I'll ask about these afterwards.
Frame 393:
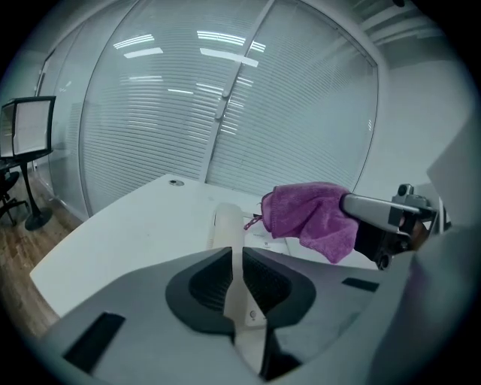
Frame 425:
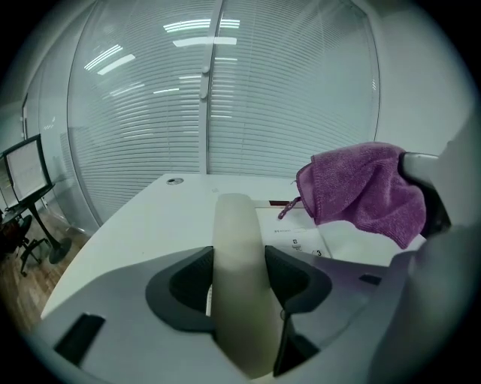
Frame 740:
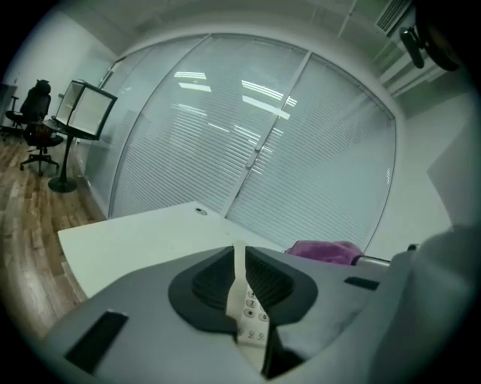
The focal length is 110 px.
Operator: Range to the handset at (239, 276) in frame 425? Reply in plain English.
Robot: The camera sees the handset at (239, 276) in frame 425 at a depth of 77 mm.
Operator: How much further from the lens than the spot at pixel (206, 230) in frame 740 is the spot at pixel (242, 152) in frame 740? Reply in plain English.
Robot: With the spot at pixel (206, 230) in frame 740 set to zero depth, the spot at pixel (242, 152) in frame 740 sits at 223 mm.
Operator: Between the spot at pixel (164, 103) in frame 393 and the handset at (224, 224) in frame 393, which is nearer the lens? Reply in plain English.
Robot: Of the handset at (224, 224) in frame 393 and the spot at pixel (164, 103) in frame 393, the lower depth value goes to the handset at (224, 224) in frame 393.
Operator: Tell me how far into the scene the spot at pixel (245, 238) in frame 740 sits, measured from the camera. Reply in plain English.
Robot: The camera sees the spot at pixel (245, 238) in frame 740 at a depth of 519 mm.
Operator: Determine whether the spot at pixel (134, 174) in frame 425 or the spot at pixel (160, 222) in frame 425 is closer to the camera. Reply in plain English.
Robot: Of the spot at pixel (134, 174) in frame 425 and the spot at pixel (160, 222) in frame 425, the shallower in depth is the spot at pixel (160, 222) in frame 425.
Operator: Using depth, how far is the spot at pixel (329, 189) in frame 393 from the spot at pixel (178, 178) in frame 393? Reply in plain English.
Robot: The vector from the spot at pixel (329, 189) in frame 393 to the spot at pixel (178, 178) in frame 393 has a length of 563 mm.
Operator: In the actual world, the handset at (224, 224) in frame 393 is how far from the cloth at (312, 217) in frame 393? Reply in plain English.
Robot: The direct distance between the handset at (224, 224) in frame 393 and the cloth at (312, 217) in frame 393 works out to 129 mm.
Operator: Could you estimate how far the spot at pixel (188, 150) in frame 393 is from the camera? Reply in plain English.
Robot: Relative to the camera, the spot at pixel (188, 150) in frame 393 sits at a depth of 510 mm.
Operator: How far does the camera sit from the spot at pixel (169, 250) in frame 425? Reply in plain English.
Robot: The spot at pixel (169, 250) in frame 425 sits 158 mm from the camera.
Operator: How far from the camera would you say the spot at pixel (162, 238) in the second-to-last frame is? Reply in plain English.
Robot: Seen from the camera, the spot at pixel (162, 238) in the second-to-last frame lies at a depth of 177 mm.
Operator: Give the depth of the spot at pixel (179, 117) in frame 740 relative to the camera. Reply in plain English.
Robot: The z-distance from the camera to the spot at pixel (179, 117) in frame 740 is 670 mm.
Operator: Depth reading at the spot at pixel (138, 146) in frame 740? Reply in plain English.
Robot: The spot at pixel (138, 146) in frame 740 lies at roughly 713 mm from the camera.
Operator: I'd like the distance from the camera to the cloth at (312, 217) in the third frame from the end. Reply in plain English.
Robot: The z-distance from the camera to the cloth at (312, 217) in the third frame from the end is 133 mm.
